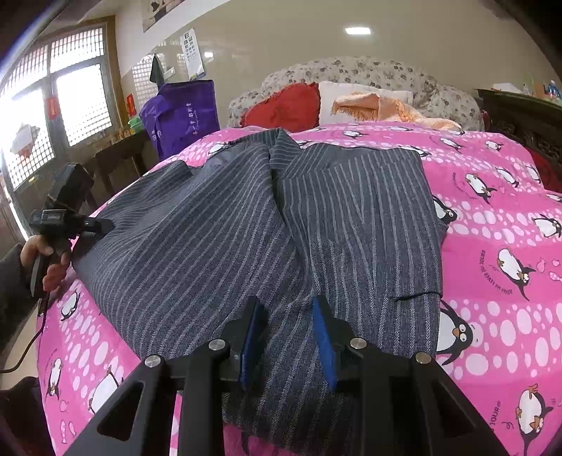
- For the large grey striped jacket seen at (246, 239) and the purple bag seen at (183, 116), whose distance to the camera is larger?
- My answer is the purple bag.
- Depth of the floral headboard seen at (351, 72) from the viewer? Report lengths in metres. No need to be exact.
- 0.71 m or so.
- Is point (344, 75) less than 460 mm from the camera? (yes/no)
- No.
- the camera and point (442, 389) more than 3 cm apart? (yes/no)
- Yes.
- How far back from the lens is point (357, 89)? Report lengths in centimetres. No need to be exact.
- About 67 cm from the camera.
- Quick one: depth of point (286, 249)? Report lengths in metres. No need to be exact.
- Estimated at 0.14 m.
